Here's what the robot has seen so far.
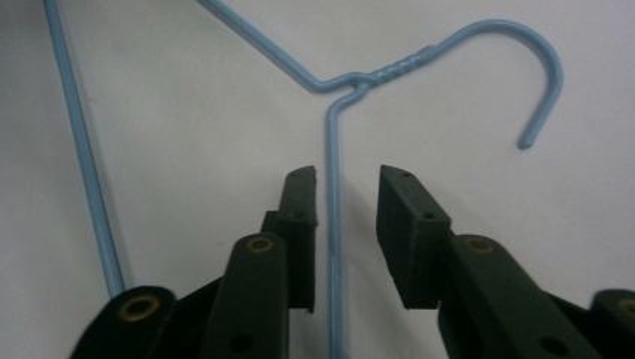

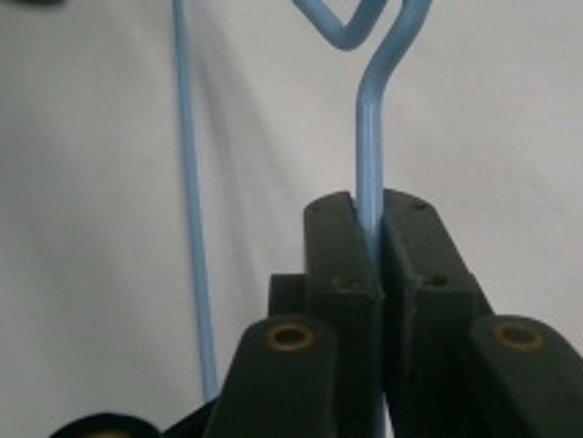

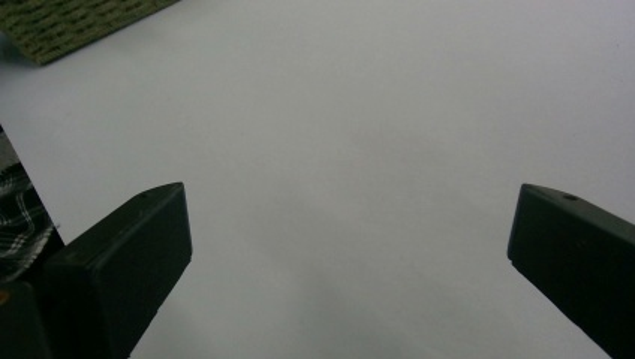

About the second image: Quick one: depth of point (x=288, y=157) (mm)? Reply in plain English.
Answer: Depth: 212 mm.
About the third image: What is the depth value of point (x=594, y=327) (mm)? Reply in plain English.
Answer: It's roughly 70 mm from the lens.
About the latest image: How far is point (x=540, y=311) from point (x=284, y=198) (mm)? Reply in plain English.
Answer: Roughly 158 mm in a straight line.
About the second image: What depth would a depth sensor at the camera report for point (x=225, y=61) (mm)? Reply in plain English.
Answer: It's 231 mm away.
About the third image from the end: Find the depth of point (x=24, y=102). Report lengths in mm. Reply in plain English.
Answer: 142 mm.
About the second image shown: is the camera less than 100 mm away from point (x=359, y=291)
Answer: Yes.
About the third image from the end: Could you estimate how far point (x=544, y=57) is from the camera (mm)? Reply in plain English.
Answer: Looks like 143 mm.
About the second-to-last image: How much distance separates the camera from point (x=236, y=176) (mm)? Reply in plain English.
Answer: Depth: 212 mm.
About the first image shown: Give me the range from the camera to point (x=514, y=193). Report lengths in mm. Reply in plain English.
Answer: Somewhere near 126 mm.
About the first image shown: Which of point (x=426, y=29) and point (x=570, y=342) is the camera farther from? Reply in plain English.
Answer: The more distant is point (x=426, y=29).
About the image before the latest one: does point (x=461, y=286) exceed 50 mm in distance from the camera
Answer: Yes.
